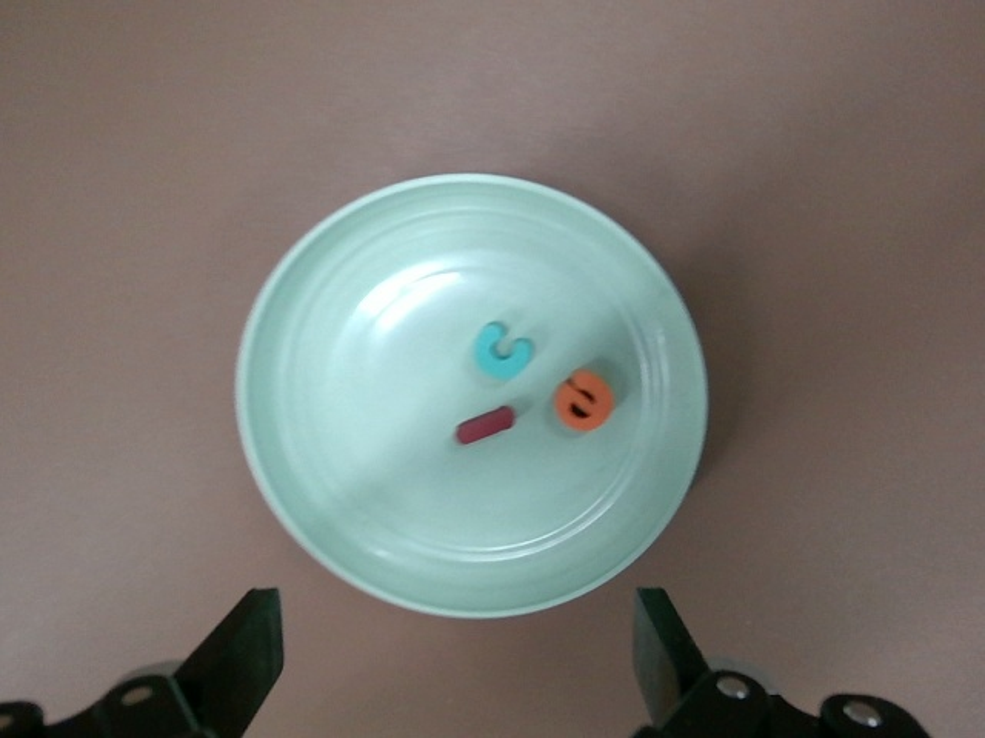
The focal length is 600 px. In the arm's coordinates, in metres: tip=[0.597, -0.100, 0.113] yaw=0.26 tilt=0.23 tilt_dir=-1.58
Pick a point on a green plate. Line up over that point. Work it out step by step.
Green plate: pixel (436, 445)
Where the gripper would land: (488, 439)
Gap right in the image ~ -0.024 m
Gap up in the image ~ -0.003 m
Image right, in the arm's axes = (cos(yaw), sin(yaw)) = (cos(0.26), sin(0.26)) = (0.966, 0.257)
Image up, in the arm's axes = (-sin(yaw), cos(yaw)) = (-0.257, 0.966)
Move = gap right * image right + gap up * image up = -0.024 * (0.966, 0.257) + (-0.003) * (-0.257, 0.966) = (-0.022, -0.009) m
Goal = tip + move = (0.597, -0.100) + (-0.022, -0.009) = (0.575, -0.109) m
Length of the move = sqrt((-0.022)**2 + (-0.009)**2) = 0.024 m
Lined up before the move (within 0.02 m)? 0.024 >= 0.02, so no
